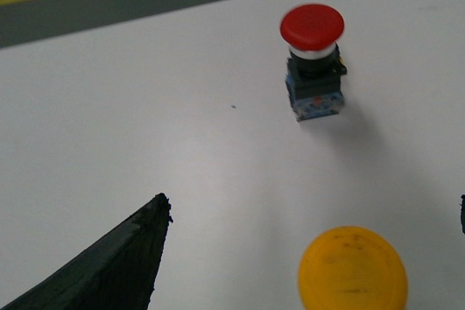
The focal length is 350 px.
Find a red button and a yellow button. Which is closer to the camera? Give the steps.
Red button: at (312, 26), depth ≈ 19.8 cm
Yellow button: at (353, 276), depth ≈ 11.6 cm
Compare the depths: 11.6 < 19.8
Answer: yellow button
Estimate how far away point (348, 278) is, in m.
0.116
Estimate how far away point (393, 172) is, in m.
0.220
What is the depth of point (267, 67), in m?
0.284
